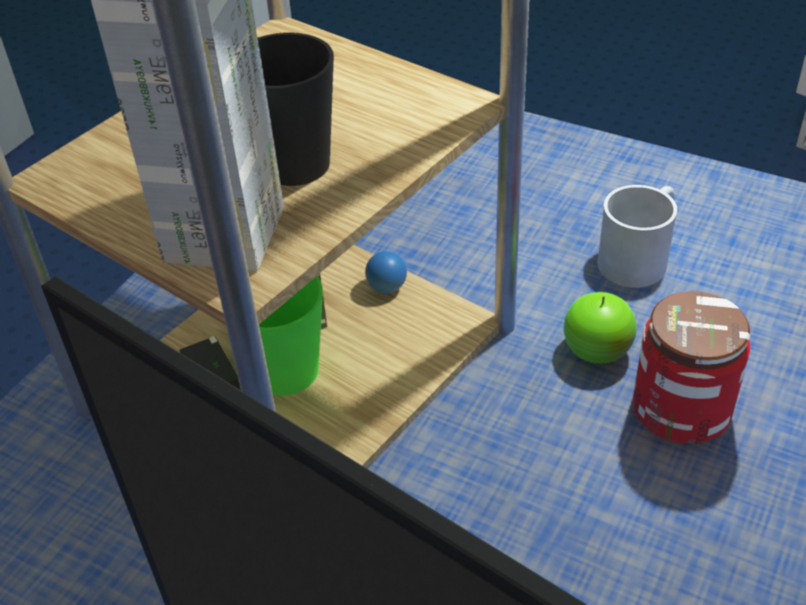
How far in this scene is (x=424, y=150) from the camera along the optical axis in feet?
2.654

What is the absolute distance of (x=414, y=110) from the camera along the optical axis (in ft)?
2.785

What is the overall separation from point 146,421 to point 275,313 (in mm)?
521

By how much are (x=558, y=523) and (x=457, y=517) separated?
8.4cm

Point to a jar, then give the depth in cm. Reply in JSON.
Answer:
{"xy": [691, 366], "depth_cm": 85.4}

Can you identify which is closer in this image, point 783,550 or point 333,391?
point 783,550

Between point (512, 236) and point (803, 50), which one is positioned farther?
point (803, 50)

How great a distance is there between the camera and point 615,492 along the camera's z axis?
888 mm

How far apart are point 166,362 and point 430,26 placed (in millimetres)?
2874

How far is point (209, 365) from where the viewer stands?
0.969m

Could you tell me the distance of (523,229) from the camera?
114.3 cm

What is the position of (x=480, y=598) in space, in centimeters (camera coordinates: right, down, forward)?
(2.7, 10.2, 35.7)

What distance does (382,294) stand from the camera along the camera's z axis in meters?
1.061

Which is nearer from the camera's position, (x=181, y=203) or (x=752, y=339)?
(x=181, y=203)

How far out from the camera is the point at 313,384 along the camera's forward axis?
3.205 ft

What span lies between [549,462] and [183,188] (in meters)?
0.421

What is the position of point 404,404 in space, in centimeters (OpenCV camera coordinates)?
(0.2, 9.4, 95.4)

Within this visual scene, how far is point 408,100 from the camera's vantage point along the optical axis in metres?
0.860

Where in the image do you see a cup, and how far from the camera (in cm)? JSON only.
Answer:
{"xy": [299, 103], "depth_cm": 72.5}
